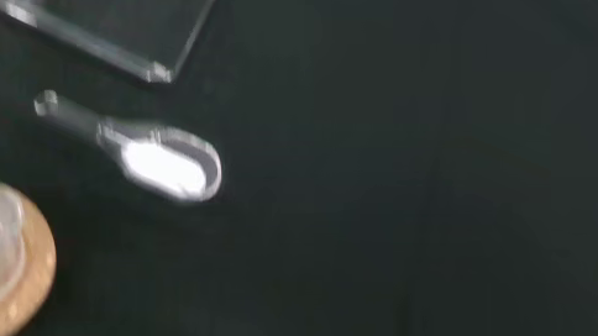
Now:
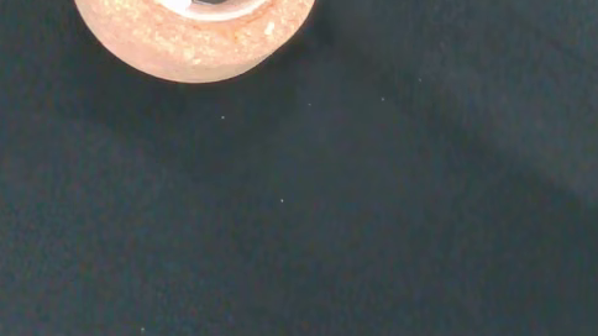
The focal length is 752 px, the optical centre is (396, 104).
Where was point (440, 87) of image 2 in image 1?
[171, 326]
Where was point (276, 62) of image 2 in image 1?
[29, 331]
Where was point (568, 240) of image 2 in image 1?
out of view
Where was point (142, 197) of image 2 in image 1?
out of view
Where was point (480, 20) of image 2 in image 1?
[204, 267]
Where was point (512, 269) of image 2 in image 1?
out of view
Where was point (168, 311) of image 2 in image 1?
out of view
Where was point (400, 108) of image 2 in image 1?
out of view
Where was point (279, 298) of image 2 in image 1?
out of view
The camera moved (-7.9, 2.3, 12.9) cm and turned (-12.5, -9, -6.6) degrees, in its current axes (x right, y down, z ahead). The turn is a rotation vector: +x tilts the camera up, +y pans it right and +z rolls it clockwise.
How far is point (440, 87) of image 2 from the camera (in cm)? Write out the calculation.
Same point in image 1: (171, 326)
Lens distortion: small
Without the rotation = (171, 326) rotated by (12.5, 9, 6.6) degrees = (288, 133)
Parallax in x = 288 - 440 = -152 px
Pixels from centre = 288 - 396 = -108 px
Depth = (focal length * move right - pixels from centre * move ahead) / parallax = (752 * (-7.9) - (-108) * 12.9) / (-152) = (-5940.8 - (-1393.2)) / (-152) = -4547.6 / (-152) = 29.9 cm
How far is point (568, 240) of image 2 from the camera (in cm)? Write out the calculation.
Same point in image 1: out of view, so can't triangulate
Estimated depth ≈ 32.2 cm
